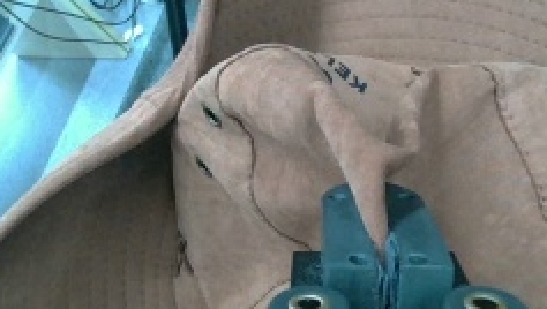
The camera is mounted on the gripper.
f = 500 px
Prompt: From this vantage point, how far off is point (121, 77)?
Response: About 1.69 m.

Prompt: which is nearer, point (58, 26) or point (35, 91)
Response: Point (58, 26).

Prompt: Work out how far point (121, 77) is from point (98, 49).
Response: About 0.12 m.

Prompt: Is point (10, 187) at less than 4 m from the camera? (Y/N)
Response: Y.

